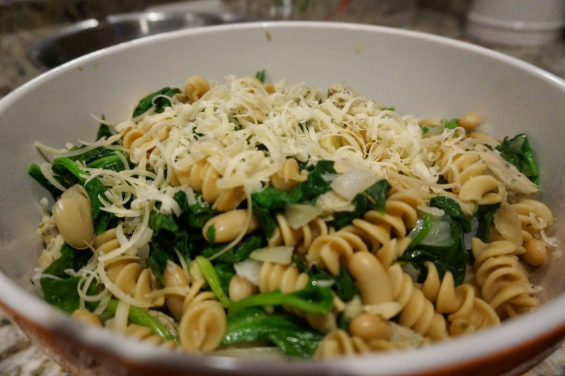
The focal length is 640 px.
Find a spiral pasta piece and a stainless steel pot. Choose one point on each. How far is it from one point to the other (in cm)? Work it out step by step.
Spiral pasta piece: at (353, 345), depth: about 20.0 cm
Stainless steel pot: at (118, 32), depth: about 48.1 cm
Gap across the image: about 22.1 cm
Depth gap = 48.1 - 20.0 = 28.1 cm
Straight-line distance = sqrt(gap across the image^2 + depth gap^2) = sqrt(22.1^2 + 28.1^2) = 35.7 cm
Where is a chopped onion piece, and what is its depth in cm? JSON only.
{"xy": [353, 182], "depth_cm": 23.0}
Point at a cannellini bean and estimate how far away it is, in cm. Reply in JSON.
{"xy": [75, 218], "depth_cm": 23.9}
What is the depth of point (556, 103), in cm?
27.5
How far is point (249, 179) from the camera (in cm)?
22.6
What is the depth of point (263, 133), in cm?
24.6
